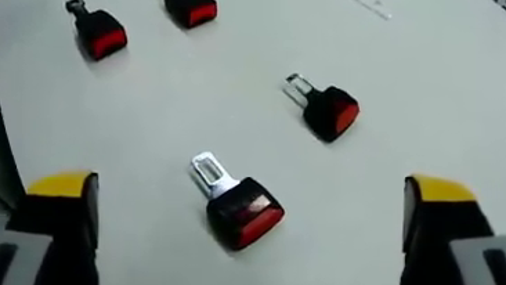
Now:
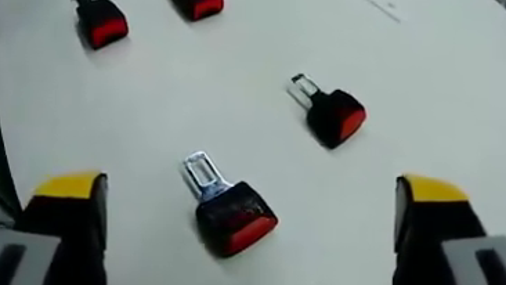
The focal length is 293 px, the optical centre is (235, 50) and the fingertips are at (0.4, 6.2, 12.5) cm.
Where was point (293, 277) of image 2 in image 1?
[302, 266]
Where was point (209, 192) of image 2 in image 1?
[218, 190]
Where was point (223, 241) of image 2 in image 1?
[234, 235]
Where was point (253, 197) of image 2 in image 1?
[260, 191]
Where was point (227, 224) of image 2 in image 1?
[237, 219]
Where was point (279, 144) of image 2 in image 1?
[278, 141]
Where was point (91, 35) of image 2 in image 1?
[92, 47]
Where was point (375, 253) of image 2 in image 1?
[379, 245]
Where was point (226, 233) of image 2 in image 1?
[237, 227]
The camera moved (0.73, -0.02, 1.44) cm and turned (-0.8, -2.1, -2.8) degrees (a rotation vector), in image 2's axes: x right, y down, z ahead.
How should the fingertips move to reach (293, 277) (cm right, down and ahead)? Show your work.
In image 1: (302, 266)
Lens distortion: too large to triangulate
Estimated depth ~ 17.1 cm
Right of the camera ~ 4.4 cm
Down from the camera ~ 17.4 cm
Offset = (right, down, depth) - fingertips = (4.4, 17.4, 17.1) - (0.4, 6.2, 12.5) = (4.0, 11.2, 4.6) cm
Would closing now pinch that exact spot? no
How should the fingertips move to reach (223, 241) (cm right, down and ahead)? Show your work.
In image 1: (234, 235)
Lens distortion: too large to triangulate
Estimated depth ~ 17.2 cm
Right of the camera ~ -0.9 cm
Down from the camera ~ 13.3 cm
Offset = (right, down, depth) - fingertips = (-0.9, 13.3, 17.2) - (0.4, 6.2, 12.5) = (-1.3, 7.1, 4.7) cm
Would closing now pinch that exact spot? no
